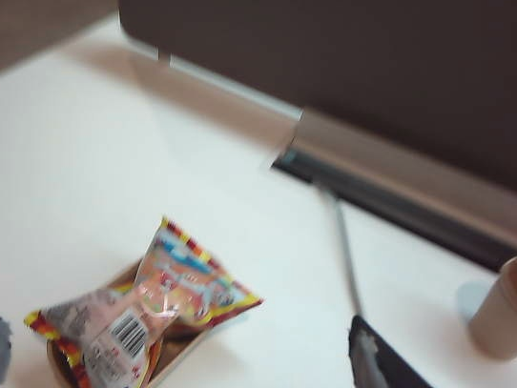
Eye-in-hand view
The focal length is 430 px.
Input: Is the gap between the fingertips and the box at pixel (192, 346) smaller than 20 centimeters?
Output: no
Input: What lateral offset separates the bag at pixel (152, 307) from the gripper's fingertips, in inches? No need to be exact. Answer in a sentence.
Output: Relative to the jaws, the side-to-side position of the bag at pixel (152, 307) is 2 inches to the left.
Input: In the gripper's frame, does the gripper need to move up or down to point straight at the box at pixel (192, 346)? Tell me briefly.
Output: You'd move down.
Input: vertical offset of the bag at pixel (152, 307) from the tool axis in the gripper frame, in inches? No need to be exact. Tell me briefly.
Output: It's 9 inches down.
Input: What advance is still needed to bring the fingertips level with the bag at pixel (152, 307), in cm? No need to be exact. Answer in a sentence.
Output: Counting only the direction the gripper points, the bag at pixel (152, 307) is ahead of the jaw tips by 19 centimeters.
